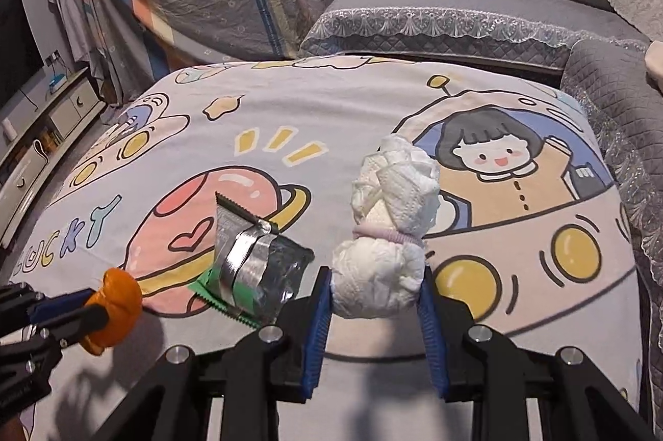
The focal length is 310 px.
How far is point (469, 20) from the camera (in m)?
0.909
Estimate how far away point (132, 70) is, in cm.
160.3
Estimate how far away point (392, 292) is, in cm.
10.7
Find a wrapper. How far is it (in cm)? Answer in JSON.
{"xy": [254, 266], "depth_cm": 17.2}
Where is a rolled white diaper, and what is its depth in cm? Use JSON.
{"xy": [384, 251], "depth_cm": 10.6}
